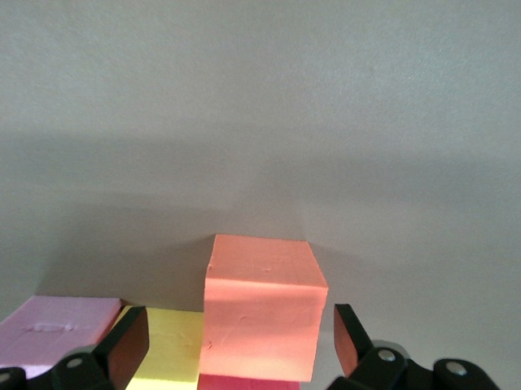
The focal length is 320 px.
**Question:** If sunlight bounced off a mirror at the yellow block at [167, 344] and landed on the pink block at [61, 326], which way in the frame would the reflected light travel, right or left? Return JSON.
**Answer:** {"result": "left"}

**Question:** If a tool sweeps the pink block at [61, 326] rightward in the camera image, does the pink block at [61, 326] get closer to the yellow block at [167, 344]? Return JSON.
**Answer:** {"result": "yes"}

